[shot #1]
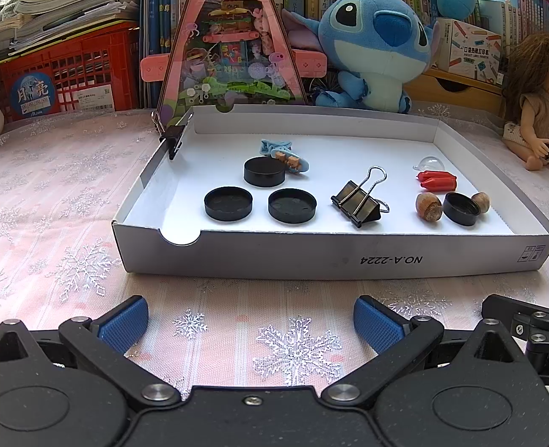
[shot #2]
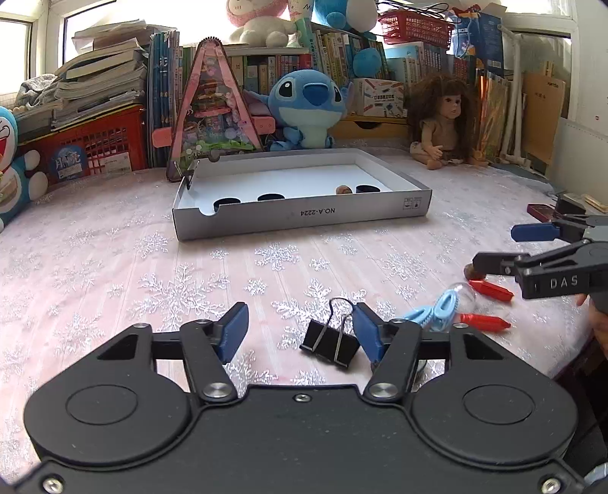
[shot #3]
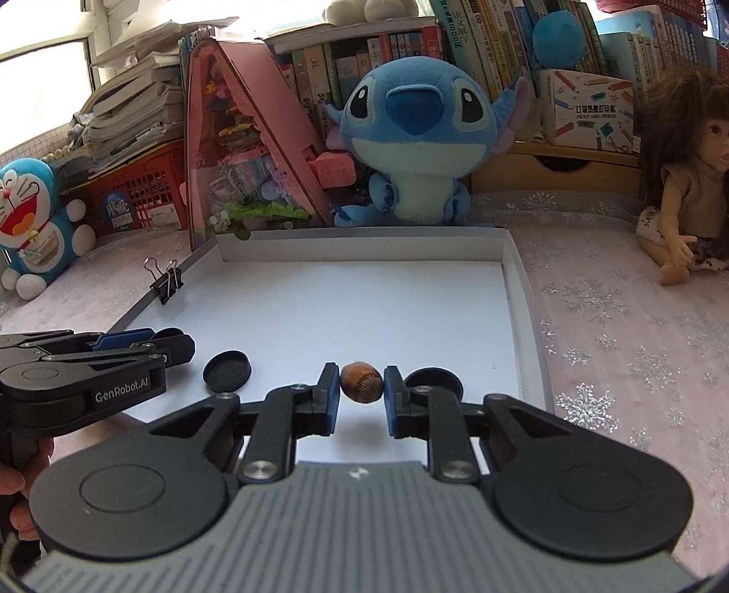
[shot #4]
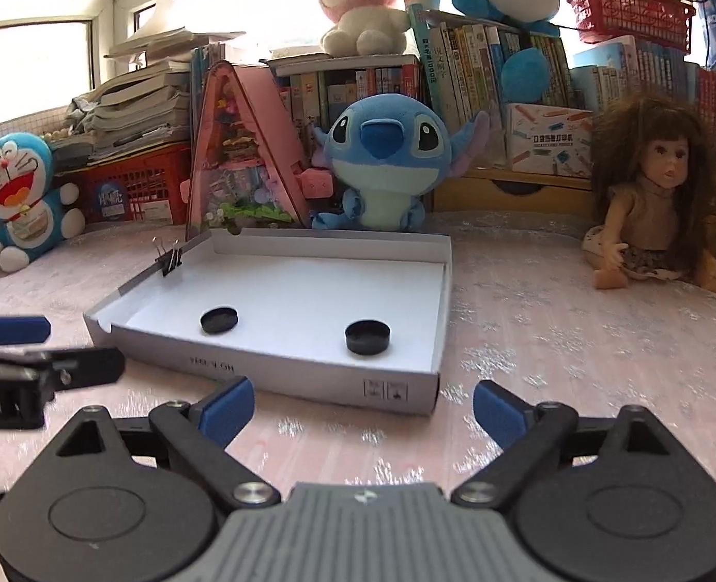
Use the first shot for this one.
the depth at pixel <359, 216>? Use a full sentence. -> Pixel <359, 216> sits 208 mm from the camera.
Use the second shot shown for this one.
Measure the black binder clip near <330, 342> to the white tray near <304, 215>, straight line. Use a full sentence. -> The distance from the black binder clip near <330, 342> to the white tray near <304, 215> is 160 mm.
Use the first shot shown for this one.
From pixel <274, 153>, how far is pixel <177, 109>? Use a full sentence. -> From pixel <274, 153> to pixel <177, 109> it is 150 mm.
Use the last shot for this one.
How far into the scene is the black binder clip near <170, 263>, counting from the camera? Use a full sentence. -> Along the camera's viewing axis, the black binder clip near <170, 263> is 391 mm out.
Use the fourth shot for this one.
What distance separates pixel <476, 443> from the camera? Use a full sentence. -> Along the camera's viewing axis, pixel <476, 443> is 207 mm out.
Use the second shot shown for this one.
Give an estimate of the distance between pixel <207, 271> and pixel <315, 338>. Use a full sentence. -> The real-world distance between pixel <207, 271> and pixel <315, 338> is approximately 118 mm.
